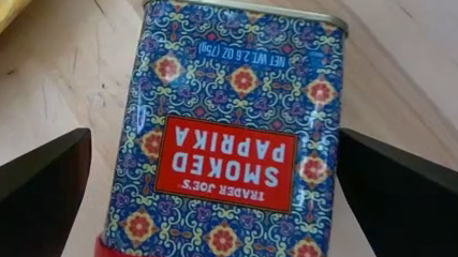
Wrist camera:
What is the two-direction offset between the gripper axis and the smoked paprika tin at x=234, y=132 (meters)? Answer in JSON. Count right and down as positive. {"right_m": 0.004, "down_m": -0.009}
How far does the camera sit from the smoked paprika tin (meters)? Answer in JSON. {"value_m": 0.096}
